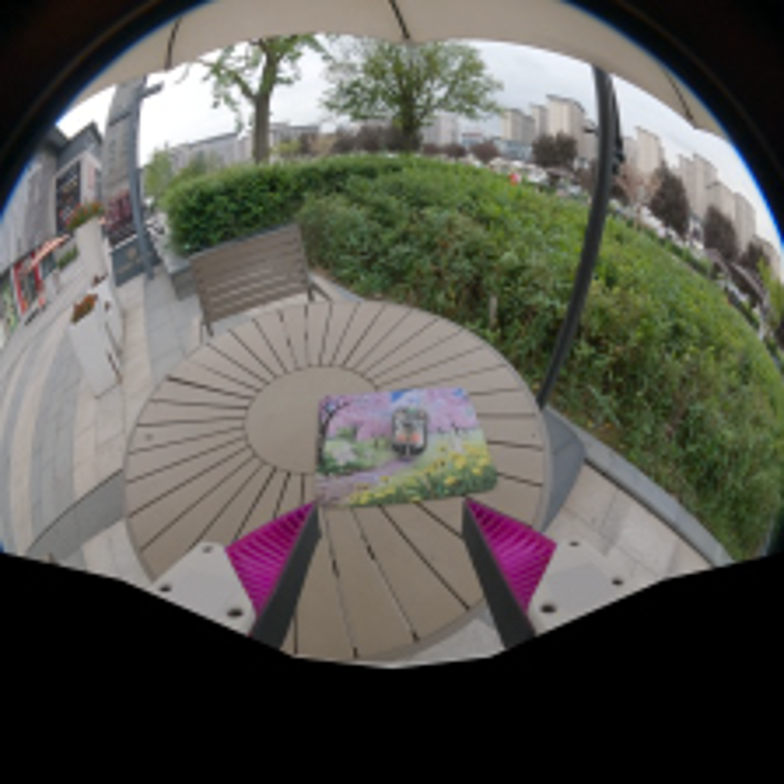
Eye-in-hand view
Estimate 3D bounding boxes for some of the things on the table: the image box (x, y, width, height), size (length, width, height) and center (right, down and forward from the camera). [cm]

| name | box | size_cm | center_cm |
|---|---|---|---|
| colorful floral placemat | [315, 388, 182, 120] | [27.3, 21.3, 2.4] | [1.6, 7.2, 48.3] |

